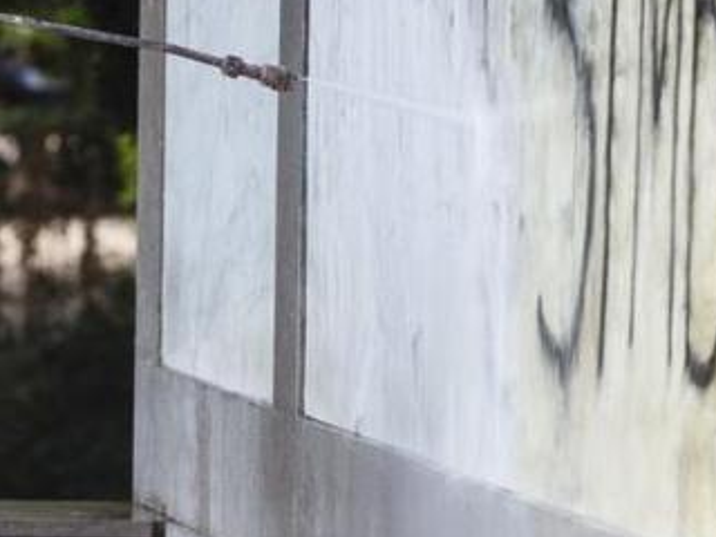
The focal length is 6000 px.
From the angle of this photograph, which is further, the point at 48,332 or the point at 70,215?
the point at 70,215

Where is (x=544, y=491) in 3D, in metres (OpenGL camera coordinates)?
(0.29, -0.35, -9.32)

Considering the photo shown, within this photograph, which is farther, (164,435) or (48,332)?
(48,332)

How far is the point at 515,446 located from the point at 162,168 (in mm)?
3632

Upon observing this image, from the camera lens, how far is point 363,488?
35.1ft

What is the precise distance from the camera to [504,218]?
9.53 meters

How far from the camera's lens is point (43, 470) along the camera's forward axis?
20.2m

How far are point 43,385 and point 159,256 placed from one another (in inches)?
390

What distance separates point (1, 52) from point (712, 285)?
52.7 m

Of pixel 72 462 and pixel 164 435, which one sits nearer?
pixel 164 435

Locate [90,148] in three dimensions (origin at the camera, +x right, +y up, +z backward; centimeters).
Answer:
(-172, 77, -3850)

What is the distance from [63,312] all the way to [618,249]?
18663 mm

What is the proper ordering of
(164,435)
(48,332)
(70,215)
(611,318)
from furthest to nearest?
(70,215) > (48,332) > (164,435) > (611,318)

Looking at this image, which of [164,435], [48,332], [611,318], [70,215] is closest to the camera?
[611,318]

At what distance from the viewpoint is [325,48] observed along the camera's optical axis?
11084mm

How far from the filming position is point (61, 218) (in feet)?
115

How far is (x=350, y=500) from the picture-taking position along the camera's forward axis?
35.5 ft

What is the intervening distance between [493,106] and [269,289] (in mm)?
2160

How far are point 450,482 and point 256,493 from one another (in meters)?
1.89

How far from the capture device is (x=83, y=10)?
3489cm

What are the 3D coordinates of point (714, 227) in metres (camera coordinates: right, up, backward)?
(0.49, 0.06, -8.27)

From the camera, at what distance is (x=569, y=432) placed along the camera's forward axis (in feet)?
30.0

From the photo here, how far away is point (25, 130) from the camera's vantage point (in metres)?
40.6
